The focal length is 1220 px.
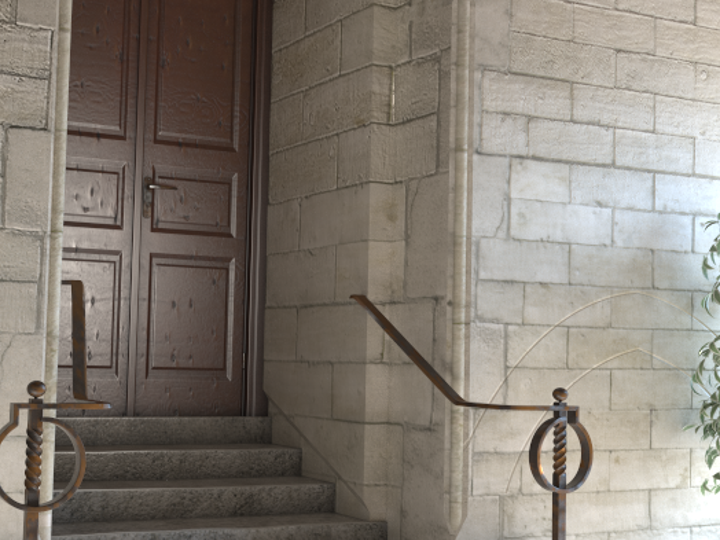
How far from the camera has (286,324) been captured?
4620 millimetres

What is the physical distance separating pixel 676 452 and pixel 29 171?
7.94 feet

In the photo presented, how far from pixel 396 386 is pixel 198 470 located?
789 mm

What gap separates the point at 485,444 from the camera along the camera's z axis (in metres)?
3.87

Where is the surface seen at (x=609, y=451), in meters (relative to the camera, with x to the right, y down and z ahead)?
(0.82, 0.60, 4.13)

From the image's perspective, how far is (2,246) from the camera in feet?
10.2

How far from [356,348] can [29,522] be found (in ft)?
5.26

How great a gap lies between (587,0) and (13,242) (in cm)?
214

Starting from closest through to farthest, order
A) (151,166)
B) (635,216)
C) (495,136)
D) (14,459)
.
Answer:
1. (14,459)
2. (495,136)
3. (635,216)
4. (151,166)

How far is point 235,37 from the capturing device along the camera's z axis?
4.81 metres

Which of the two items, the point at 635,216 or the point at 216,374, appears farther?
the point at 216,374

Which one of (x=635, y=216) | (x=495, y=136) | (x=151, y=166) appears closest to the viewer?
(x=495, y=136)

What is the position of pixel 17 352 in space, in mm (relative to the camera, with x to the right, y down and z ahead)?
(-892, 215, 3110)

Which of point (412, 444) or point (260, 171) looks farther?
point (260, 171)

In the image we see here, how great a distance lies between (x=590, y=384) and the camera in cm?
410

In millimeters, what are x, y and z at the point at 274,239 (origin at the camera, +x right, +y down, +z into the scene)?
(-337, -118, 4749)

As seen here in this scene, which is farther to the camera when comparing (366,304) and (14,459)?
(366,304)

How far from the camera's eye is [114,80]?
14.9 ft

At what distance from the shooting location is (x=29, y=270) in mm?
3136

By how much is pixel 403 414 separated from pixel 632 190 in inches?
43.2

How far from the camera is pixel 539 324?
157 inches

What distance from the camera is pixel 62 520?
379 centimetres

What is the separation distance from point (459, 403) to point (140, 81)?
181cm
